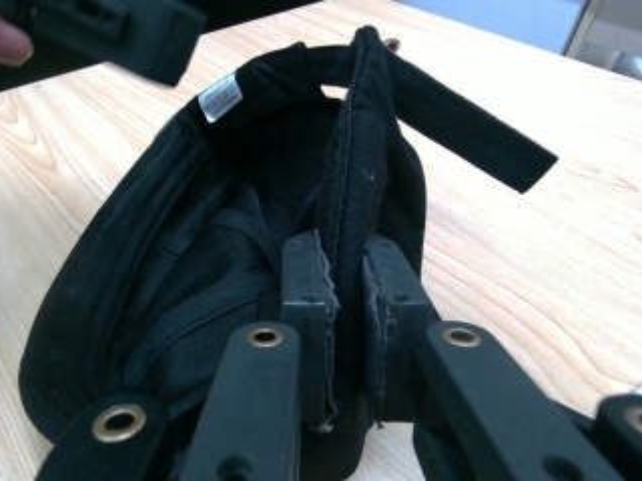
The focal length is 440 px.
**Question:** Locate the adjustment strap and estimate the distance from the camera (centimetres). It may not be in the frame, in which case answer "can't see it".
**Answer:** (x=464, y=125), 19.2 cm

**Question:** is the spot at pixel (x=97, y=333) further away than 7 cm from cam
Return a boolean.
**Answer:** true

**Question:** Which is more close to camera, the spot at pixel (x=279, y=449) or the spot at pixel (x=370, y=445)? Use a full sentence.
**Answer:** Between the spot at pixel (x=279, y=449) and the spot at pixel (x=370, y=445), the lens is nearest to the spot at pixel (x=279, y=449).

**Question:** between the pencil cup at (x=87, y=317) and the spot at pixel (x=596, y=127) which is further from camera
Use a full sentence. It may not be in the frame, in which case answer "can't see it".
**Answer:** can't see it

